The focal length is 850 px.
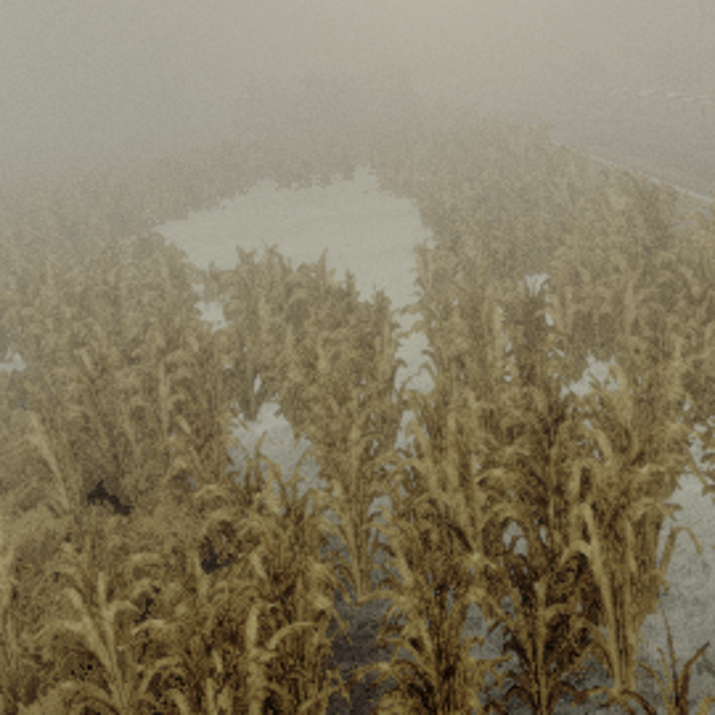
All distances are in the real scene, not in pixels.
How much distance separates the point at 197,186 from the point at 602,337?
21611 mm

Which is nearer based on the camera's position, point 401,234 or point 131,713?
point 131,713

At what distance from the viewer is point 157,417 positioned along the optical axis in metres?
10.7

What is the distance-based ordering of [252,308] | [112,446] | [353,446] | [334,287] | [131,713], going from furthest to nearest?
[334,287] > [252,308] > [112,446] > [353,446] > [131,713]

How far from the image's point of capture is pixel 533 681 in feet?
20.5

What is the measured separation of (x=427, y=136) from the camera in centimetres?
3449

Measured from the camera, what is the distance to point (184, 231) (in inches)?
1188

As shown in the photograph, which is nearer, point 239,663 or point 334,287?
point 239,663

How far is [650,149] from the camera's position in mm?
26588

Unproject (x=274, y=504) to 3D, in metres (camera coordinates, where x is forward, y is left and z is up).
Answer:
(7.27, 0.58, -1.10)

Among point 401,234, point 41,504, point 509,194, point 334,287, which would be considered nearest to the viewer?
point 41,504

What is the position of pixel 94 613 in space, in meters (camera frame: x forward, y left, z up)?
(6.95, 1.77, -1.74)

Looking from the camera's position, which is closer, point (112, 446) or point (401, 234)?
point (112, 446)

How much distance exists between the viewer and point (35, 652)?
307 inches

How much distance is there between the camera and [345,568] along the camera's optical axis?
807 centimetres

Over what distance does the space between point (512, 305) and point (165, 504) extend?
5.30 meters

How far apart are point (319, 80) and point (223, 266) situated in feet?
89.2

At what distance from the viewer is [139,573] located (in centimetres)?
937

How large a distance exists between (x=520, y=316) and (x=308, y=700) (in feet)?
22.8
